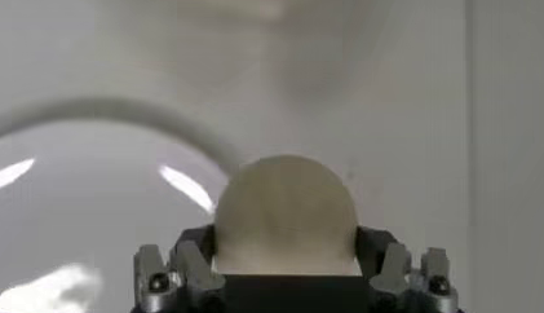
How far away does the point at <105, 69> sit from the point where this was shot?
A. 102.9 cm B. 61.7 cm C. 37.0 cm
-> C. 37.0 cm
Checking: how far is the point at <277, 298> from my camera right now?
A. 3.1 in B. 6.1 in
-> B. 6.1 in
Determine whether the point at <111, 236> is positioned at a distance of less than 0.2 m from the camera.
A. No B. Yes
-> A. No
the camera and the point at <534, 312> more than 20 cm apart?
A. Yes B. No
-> A. Yes
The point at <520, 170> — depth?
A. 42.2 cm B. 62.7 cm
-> A. 42.2 cm
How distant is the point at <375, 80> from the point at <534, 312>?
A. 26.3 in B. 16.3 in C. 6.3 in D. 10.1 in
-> D. 10.1 in
